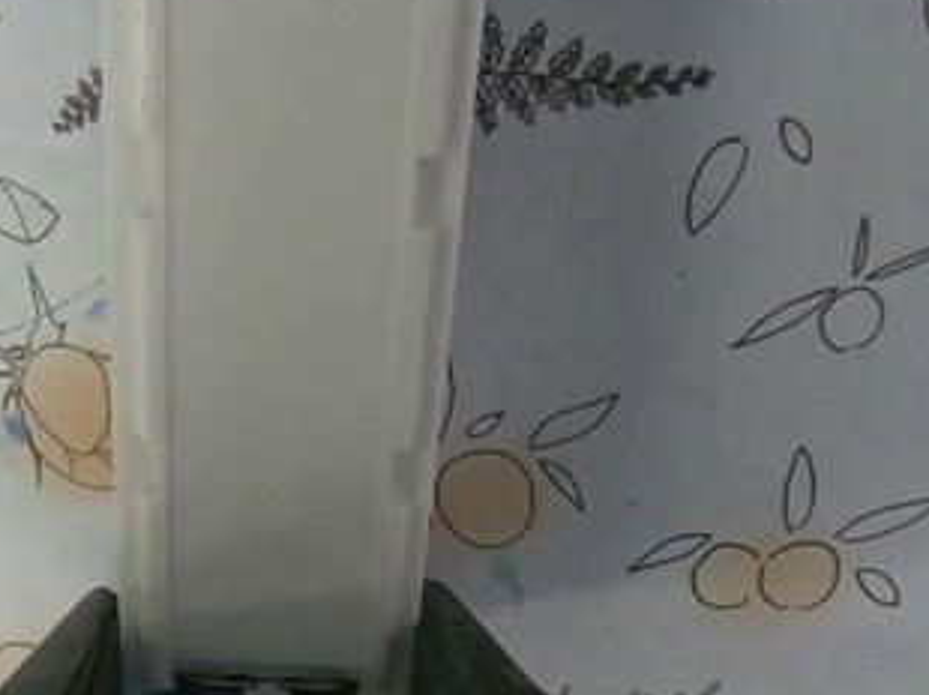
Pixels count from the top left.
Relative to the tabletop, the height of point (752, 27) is 0.0 centimetres.
